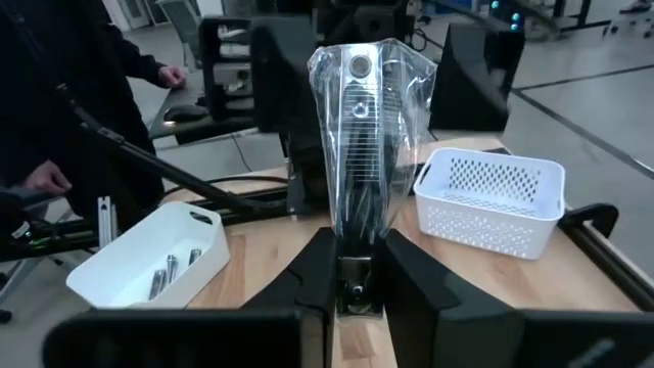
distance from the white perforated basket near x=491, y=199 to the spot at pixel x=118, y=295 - 0.629 m
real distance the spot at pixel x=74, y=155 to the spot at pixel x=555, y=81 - 3.603 m
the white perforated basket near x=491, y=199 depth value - 0.578 m
